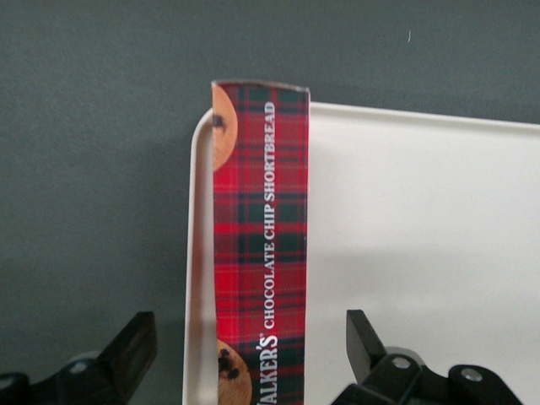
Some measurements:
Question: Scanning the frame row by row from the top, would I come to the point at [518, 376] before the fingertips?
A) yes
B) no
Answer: B)

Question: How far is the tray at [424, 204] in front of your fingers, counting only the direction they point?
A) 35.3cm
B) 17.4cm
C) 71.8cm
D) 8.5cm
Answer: D)

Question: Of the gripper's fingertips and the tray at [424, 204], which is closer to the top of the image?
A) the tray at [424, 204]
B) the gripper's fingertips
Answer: A)

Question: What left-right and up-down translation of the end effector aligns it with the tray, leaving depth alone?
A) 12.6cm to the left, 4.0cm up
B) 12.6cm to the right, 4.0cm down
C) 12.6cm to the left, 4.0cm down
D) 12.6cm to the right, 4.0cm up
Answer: D)

